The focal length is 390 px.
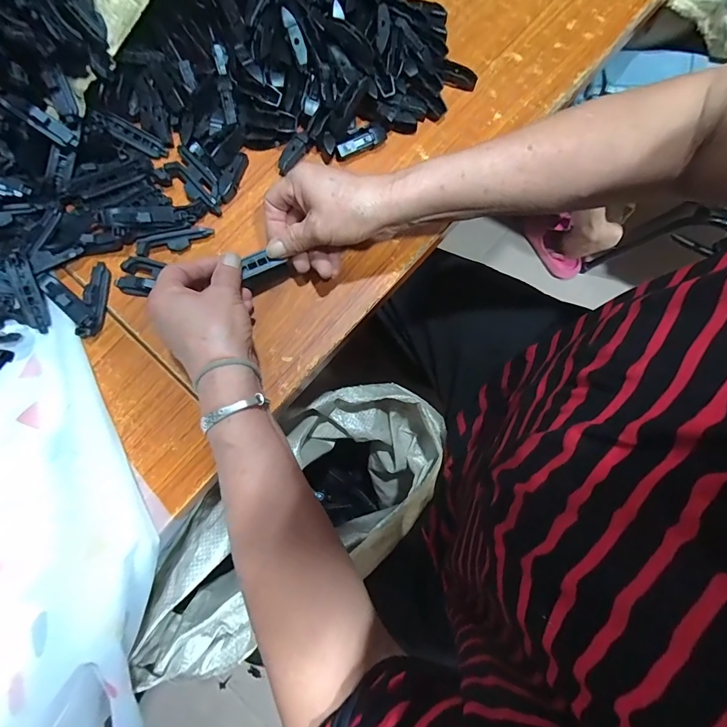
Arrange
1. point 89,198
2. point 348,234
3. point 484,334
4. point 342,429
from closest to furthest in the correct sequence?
point 348,234 < point 89,198 < point 484,334 < point 342,429

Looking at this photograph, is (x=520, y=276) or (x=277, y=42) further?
(x=520, y=276)

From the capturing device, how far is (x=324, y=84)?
0.380m

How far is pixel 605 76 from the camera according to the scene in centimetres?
57.5

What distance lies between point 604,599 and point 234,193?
0.447 m

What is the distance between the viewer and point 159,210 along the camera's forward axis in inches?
14.83

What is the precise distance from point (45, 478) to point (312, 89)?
17.76 inches

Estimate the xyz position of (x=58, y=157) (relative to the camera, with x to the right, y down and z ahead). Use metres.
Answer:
(-0.294, -0.198, 0.380)

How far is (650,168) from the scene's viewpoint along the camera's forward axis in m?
0.272

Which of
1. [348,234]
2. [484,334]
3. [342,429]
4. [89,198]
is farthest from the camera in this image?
[342,429]

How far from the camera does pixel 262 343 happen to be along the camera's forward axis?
15.04 inches

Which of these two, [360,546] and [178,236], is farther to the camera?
[360,546]

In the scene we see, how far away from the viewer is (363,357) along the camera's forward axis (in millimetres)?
762

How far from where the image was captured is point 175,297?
29.8 centimetres

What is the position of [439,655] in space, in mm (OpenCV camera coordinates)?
(76, 290, 392)

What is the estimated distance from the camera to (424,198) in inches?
11.96

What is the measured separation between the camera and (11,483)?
0.349 m

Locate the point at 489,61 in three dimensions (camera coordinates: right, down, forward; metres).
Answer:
(0.138, -0.329, 0.431)

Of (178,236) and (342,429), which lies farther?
(342,429)

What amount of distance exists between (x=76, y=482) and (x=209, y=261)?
0.239 m

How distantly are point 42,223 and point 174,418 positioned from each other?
8.82 inches

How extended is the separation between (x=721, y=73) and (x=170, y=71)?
466 mm

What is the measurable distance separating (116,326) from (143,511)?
0.177m
